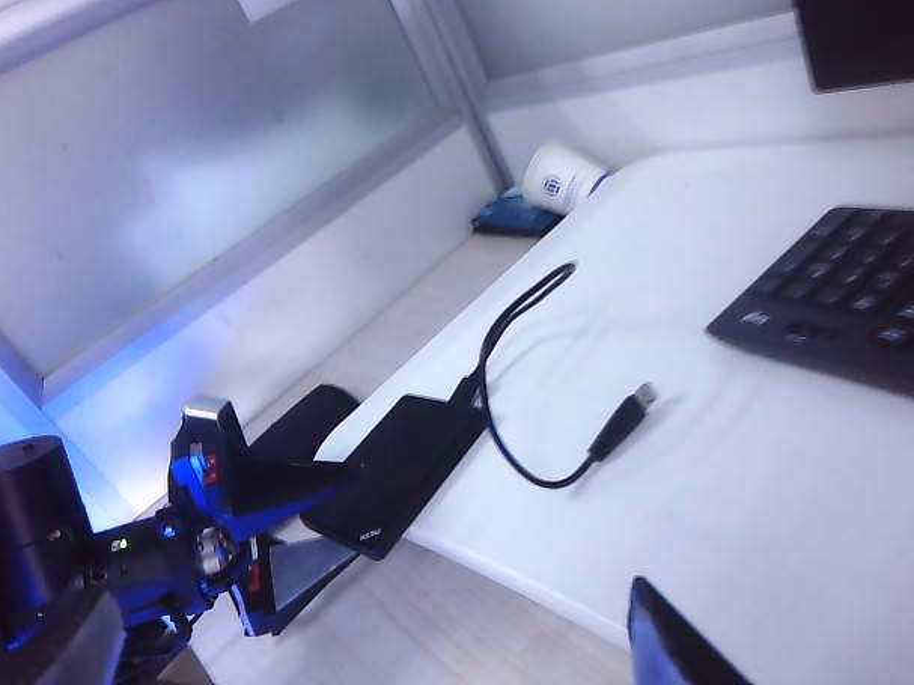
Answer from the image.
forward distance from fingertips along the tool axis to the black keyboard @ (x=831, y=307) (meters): 0.268
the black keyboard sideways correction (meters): right by 0.217
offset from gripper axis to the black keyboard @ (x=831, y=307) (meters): right by 0.217, then down by 0.109
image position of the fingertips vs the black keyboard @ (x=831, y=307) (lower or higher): lower
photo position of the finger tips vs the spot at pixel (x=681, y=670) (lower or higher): higher
